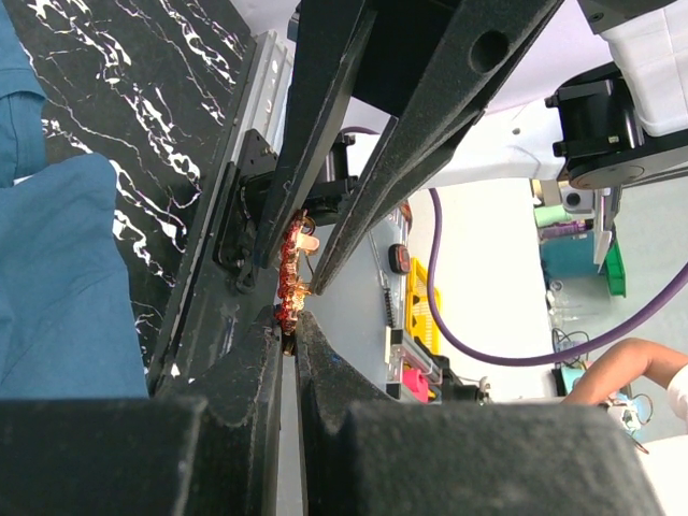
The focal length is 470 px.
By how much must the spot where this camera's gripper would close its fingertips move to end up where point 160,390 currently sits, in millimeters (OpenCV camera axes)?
(-147, 100, 253)

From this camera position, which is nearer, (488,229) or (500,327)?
(500,327)

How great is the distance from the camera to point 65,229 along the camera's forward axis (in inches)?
12.37

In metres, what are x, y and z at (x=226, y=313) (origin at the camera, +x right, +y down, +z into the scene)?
(-0.128, 0.060, 0.495)

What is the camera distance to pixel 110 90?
397mm

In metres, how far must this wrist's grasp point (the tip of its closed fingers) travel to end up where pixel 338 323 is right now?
0.59

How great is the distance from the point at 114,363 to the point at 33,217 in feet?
0.45

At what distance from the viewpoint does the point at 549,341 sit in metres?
2.35

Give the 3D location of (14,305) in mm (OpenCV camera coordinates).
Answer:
(-221, 32, 288)

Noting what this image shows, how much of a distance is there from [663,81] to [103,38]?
1.449 ft

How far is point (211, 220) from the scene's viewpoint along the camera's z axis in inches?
19.41

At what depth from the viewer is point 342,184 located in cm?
46.3

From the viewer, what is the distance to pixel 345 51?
12.3 cm

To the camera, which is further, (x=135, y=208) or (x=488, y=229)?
(x=488, y=229)

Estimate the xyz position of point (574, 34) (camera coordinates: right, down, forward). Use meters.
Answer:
(0.285, -0.277, 0.607)

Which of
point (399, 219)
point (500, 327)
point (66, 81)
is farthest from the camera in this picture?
point (500, 327)

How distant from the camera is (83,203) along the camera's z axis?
0.32 metres

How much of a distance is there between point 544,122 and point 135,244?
0.38 meters

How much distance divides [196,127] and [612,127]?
394 millimetres

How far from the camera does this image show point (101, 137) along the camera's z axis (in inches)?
15.00

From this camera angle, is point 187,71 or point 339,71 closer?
point 339,71

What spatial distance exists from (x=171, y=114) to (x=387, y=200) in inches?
15.64

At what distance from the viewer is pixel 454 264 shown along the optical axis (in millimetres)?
2590

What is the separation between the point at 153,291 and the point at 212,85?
0.27 m

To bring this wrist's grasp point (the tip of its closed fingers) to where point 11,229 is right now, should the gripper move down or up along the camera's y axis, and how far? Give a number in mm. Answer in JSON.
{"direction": "up", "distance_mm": 36}

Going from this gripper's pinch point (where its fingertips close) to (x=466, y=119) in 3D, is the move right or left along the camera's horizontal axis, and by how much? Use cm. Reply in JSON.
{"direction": "right", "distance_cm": 5.2}

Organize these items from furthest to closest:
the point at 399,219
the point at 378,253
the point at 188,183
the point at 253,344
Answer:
1. the point at 399,219
2. the point at 378,253
3. the point at 188,183
4. the point at 253,344
